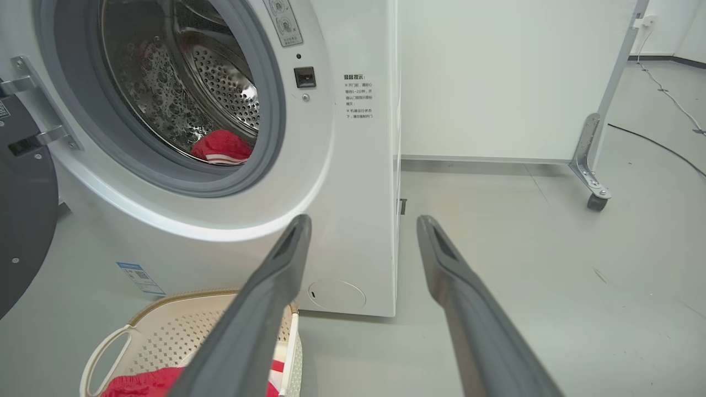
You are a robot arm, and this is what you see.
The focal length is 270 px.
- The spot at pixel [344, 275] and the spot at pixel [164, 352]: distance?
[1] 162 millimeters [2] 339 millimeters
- 2
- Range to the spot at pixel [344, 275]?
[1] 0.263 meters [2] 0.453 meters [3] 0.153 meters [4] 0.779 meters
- 2
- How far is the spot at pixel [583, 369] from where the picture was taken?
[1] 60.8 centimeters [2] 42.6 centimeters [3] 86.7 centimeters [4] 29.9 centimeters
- 2
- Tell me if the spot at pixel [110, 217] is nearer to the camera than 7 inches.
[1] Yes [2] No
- 2
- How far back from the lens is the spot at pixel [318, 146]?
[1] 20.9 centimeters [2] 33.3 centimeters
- 2
